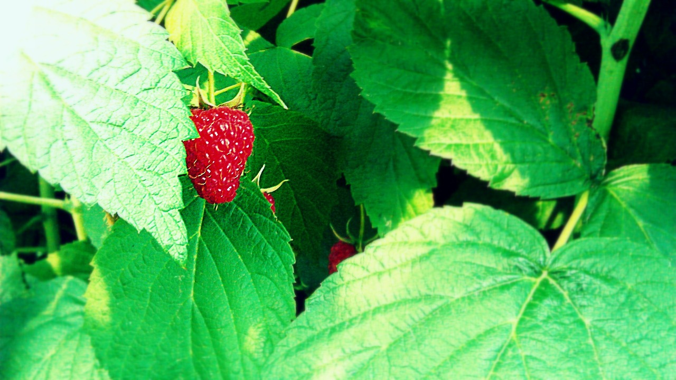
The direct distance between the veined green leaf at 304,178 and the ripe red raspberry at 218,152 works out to 1.1in.
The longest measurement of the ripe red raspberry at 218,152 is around 0.8in.
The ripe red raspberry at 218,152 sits 6.1in from the camera.
